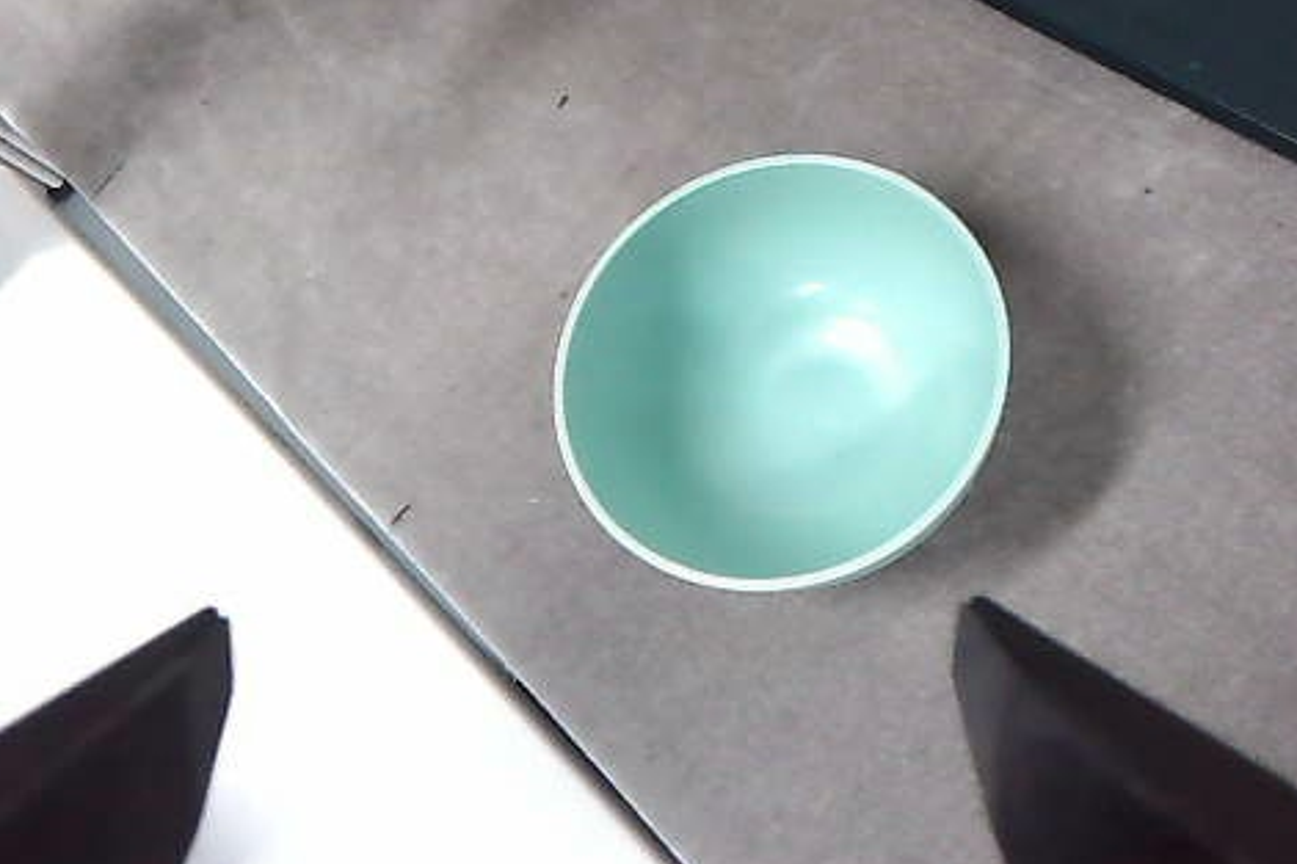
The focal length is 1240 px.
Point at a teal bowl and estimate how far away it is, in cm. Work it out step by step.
Location: (782, 362)
Opposite edges: (782, 158), (782, 589)
Size in pixels = 589 - 158 = 431 px
True size ~ 11.7 cm
Depth = focal length * true size / size in pixels = 1240 * 11.7 / 431 = 33.7 cm
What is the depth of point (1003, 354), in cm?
29.6
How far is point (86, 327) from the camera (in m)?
0.497
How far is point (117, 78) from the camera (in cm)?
55.1
